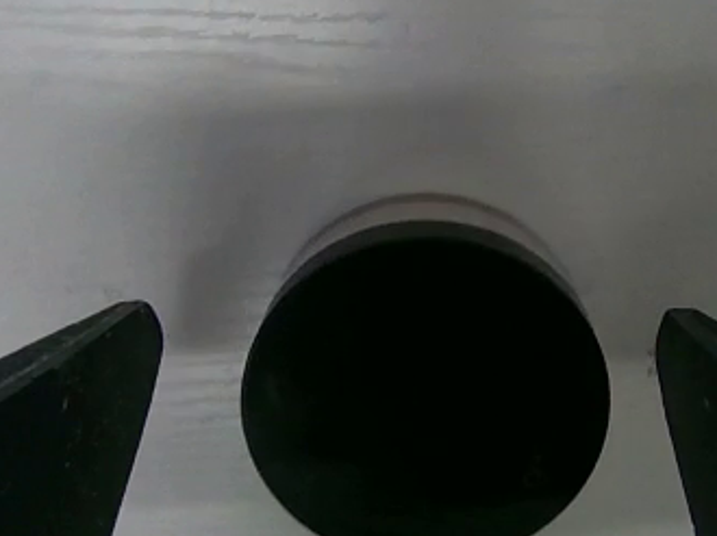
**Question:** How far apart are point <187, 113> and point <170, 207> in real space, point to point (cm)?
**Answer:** 1.8

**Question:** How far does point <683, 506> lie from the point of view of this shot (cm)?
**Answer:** 17.3

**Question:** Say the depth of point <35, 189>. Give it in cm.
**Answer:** 15.9

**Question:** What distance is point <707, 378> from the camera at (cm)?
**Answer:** 12.0

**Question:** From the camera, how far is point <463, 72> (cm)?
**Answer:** 14.6

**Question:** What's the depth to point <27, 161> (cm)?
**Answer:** 15.7

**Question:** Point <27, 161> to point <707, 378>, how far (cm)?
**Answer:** 12.1

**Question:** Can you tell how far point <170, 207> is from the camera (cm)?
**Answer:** 15.8

